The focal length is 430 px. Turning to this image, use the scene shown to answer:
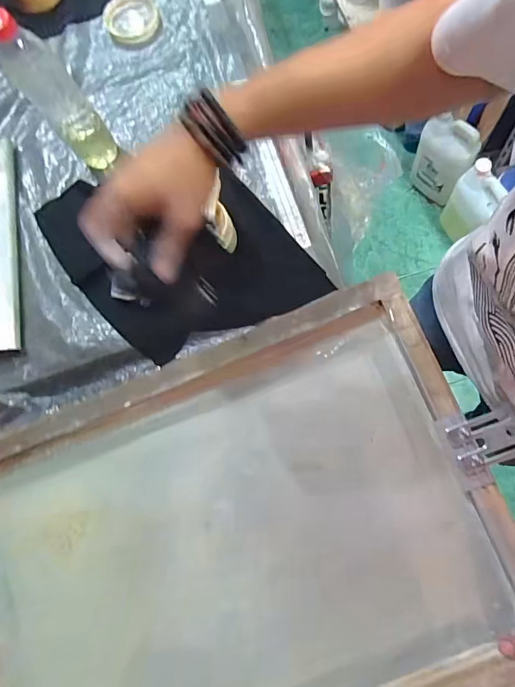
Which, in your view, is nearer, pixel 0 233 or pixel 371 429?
pixel 371 429

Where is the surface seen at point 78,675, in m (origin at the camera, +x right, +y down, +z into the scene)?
(-0.186, 0.370, 0.522)

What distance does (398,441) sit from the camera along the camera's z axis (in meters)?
0.513

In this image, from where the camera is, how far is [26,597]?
0.575 meters

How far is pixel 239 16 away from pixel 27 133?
1.350 ft

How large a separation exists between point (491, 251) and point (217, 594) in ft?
1.569

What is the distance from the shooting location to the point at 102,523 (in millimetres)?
577

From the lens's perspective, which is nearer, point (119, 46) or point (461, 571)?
point (461, 571)

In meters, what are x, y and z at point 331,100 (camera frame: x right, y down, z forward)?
(0.065, -0.194, 0.337)

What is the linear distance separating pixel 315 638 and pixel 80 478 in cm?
34.8

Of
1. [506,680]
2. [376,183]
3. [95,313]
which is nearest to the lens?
[506,680]

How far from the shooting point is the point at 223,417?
22.52 inches

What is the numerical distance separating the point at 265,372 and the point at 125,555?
275 millimetres

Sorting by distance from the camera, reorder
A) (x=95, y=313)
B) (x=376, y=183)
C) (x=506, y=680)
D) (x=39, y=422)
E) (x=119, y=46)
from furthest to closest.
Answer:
(x=376, y=183)
(x=119, y=46)
(x=95, y=313)
(x=39, y=422)
(x=506, y=680)

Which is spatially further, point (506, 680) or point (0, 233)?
point (0, 233)

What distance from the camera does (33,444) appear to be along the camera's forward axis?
59.3cm

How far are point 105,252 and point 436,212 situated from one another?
1.478 metres

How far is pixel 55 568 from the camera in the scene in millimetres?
575

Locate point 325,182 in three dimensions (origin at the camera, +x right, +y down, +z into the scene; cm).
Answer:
(12.7, -26.8, 70.6)

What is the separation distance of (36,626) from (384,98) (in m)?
0.679

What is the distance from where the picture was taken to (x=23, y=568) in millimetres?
588

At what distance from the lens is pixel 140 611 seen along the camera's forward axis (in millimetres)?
527

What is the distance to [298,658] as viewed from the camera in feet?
1.593
